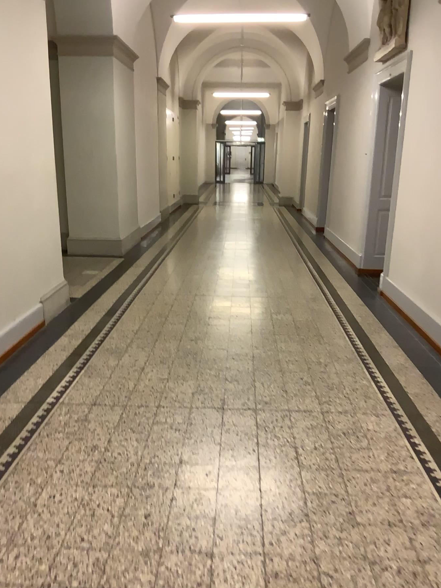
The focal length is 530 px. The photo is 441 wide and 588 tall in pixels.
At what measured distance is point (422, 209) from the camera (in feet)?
15.7

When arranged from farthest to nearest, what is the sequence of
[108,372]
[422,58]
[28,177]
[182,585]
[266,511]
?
[422,58]
[28,177]
[108,372]
[266,511]
[182,585]

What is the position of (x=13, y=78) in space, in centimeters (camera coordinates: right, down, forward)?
(-158, -165, 404)

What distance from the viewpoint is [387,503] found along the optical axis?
235cm

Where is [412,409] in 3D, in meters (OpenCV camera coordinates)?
(1.17, 0.71, 3.22)

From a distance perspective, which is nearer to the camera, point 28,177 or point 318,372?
point 318,372

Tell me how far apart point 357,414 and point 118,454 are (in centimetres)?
143

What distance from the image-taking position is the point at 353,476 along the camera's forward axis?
255 centimetres

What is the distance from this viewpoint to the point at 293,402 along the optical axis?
3305 millimetres

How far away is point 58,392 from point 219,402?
3.38 ft

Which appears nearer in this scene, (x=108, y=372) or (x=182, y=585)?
(x=182, y=585)

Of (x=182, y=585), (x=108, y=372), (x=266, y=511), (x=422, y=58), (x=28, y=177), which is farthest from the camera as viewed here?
(x=422, y=58)

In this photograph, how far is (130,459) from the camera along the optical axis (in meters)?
2.66

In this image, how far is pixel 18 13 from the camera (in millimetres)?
4141

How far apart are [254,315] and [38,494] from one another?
291cm

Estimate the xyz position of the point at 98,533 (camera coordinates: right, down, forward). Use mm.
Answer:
(-496, 971, 2140)

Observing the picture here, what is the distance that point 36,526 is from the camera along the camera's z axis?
85.6 inches

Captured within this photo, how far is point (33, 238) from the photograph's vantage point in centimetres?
444

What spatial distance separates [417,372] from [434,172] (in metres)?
1.86

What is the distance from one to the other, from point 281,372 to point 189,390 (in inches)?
27.8

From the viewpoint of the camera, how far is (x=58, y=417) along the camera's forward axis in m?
3.06

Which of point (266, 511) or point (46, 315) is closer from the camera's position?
point (266, 511)

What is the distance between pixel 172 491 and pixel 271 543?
535 mm
